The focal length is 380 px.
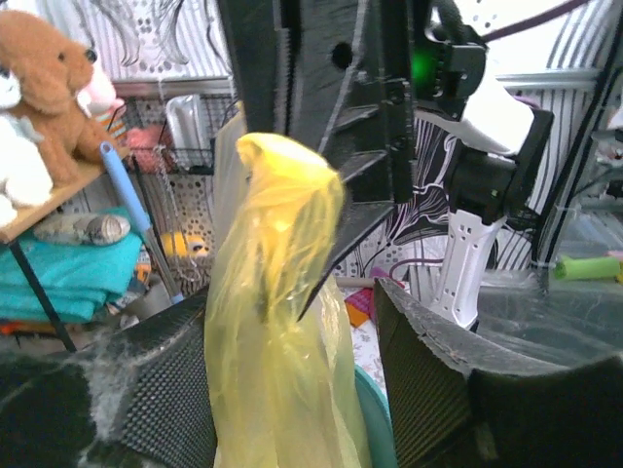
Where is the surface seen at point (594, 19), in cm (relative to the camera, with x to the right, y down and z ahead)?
(46.2, -35.9, 61.3)

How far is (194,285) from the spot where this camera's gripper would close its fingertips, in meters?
0.77

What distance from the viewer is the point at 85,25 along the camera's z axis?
30.07 inches

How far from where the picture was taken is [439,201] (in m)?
0.85

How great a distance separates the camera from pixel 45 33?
1.643 feet

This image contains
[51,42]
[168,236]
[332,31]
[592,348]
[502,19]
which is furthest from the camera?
[168,236]

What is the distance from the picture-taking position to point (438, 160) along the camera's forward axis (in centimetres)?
79.6

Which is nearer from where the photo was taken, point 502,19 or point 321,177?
point 321,177

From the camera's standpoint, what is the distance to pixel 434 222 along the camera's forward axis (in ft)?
2.88

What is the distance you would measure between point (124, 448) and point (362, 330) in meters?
0.74

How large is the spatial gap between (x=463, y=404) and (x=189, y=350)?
0.06 m

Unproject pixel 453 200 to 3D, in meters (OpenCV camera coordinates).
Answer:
(0.173, -0.048, 0.462)

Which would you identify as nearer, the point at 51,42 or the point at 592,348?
the point at 51,42

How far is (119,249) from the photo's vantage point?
60.4 cm

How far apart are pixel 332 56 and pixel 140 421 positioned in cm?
11.4

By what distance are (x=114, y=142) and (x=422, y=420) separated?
0.68 meters

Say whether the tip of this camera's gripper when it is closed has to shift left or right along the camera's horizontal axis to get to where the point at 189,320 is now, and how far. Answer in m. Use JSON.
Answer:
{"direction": "left", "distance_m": 0.029}

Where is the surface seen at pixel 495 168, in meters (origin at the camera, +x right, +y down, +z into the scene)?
(0.206, -0.080, 0.420)

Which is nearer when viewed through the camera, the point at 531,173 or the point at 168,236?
the point at 531,173

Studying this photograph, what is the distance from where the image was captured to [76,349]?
0.56 meters

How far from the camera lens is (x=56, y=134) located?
52.9 cm

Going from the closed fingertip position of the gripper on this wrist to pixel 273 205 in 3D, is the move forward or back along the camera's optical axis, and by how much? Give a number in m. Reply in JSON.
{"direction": "back", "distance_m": 0.051}

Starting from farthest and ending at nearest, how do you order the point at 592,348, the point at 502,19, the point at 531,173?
the point at 592,348
the point at 502,19
the point at 531,173

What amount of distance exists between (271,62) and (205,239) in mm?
947

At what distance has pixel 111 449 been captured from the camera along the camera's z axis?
6.2cm

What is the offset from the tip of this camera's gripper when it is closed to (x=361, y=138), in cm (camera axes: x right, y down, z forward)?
(2.3, -5.8, 0.9)

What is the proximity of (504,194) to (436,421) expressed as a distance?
394 millimetres
